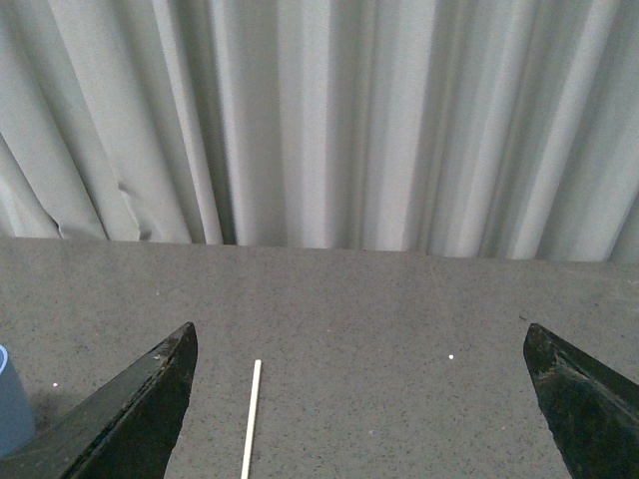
the spot at pixel (159, 411) / the chopstick at (251, 419) distance: 13.7 inches
the spot at pixel (76, 133) / the spot at pixel (501, 306) distance: 27.1 inches
the spot at pixel (136, 166) / the spot at pixel (87, 138) distance: 3.5 inches
the spot at pixel (411, 86) / the spot at pixel (193, 40) distance: 12.3 inches
the chopstick at (251, 419) distance from lens: 15.5 inches
the spot at pixel (411, 86) depth (from camera): 21.9 inches
